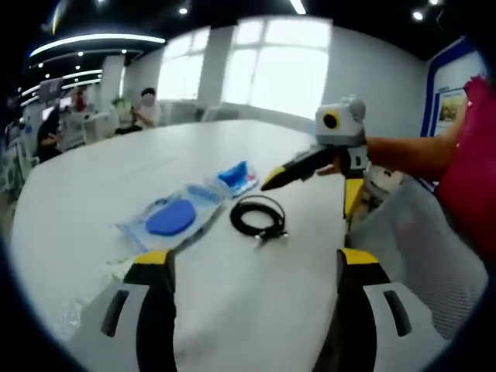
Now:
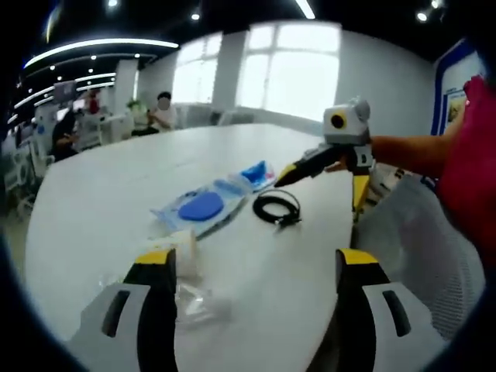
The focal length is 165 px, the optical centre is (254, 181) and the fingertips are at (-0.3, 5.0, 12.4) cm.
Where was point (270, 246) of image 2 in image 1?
[249, 263]
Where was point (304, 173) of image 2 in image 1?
[293, 176]
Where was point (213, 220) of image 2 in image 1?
[183, 234]
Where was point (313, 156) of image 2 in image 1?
[304, 158]
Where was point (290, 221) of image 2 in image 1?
[273, 234]
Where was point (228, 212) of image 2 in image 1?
[200, 224]
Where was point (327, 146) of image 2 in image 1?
[319, 148]
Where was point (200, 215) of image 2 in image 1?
[169, 228]
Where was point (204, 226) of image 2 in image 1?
[172, 242]
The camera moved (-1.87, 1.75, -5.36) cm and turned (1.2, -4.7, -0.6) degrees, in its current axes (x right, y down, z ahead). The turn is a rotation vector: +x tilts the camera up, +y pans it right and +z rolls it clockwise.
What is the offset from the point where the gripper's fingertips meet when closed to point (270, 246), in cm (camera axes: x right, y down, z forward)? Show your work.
In image 1: (249, 263)
Lens distortion: too large to triangulate
Depth by eye ~ 27.9 cm
Right of the camera ~ 2.8 cm
Down from the camera ~ 11.5 cm
From the fingertips = (right, down, depth) - fingertips = (2.8, 11.5, 27.9) - (-0.3, 5.0, 12.4) = (3.1, 6.5, 15.5) cm
Between the fingers? no
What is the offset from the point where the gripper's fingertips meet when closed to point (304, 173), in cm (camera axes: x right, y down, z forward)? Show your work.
In image 1: (293, 176)
Lens distortion: small
Corrected for the turn = (293, 176) rotated by (-1.2, 4.7, 0.6) degrees = (308, 180)
Disparity in y = 180 - 173 = 7 px, too small to triangulate
Depth by eye ~ 26.1 cm
Right of the camera ~ 8.1 cm
Down from the camera ~ -1.3 cm
From the fingertips = (right, down, depth) - fingertips = (8.1, -1.3, 26.1) - (-0.3, 5.0, 12.4) = (8.4, -6.3, 13.7) cm
Between the fingers? no
